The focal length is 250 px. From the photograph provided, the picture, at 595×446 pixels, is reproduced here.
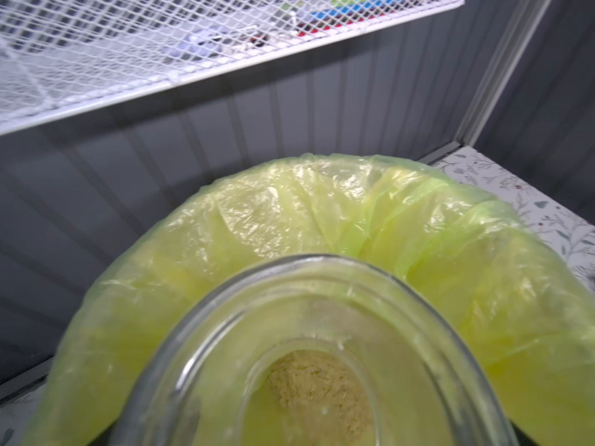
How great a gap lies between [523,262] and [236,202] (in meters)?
0.190

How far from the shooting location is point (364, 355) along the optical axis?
84 millimetres

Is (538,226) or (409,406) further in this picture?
(538,226)

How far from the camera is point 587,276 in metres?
0.418

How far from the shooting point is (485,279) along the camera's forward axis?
15.1 centimetres

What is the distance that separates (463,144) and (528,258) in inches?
26.00

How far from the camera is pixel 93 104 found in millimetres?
139

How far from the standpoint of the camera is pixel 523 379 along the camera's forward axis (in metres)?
0.128

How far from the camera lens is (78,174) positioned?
280 millimetres

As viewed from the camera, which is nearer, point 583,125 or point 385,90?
point 385,90

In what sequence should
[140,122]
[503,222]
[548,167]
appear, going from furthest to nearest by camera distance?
1. [548,167]
2. [140,122]
3. [503,222]

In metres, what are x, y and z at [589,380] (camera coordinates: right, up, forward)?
(0.133, -0.067, 0.107)

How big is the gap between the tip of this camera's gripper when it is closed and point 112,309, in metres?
0.117

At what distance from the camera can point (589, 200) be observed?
49.2cm

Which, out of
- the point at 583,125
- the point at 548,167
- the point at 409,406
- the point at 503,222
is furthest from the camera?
the point at 548,167

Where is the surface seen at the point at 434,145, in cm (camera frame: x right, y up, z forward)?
(36.3, 19.2, 64.4)

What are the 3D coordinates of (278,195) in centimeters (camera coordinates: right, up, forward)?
(-1.5, 2.1, 20.3)

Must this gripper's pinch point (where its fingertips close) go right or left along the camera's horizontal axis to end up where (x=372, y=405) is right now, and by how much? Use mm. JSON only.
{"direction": "right", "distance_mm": 21}

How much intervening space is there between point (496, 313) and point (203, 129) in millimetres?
330

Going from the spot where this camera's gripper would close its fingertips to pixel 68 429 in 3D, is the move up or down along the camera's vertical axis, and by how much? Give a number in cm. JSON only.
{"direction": "down", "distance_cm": 3.6}

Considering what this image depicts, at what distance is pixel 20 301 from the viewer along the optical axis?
0.340 m

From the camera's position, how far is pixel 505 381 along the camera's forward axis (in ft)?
0.443

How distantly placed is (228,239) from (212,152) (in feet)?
0.612

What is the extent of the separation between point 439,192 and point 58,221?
1.301ft

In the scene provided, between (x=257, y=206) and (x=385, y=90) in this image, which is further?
(x=385, y=90)

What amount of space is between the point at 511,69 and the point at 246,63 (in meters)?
0.651

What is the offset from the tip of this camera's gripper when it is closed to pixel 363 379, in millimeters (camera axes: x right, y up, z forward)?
(18, -1, -9)
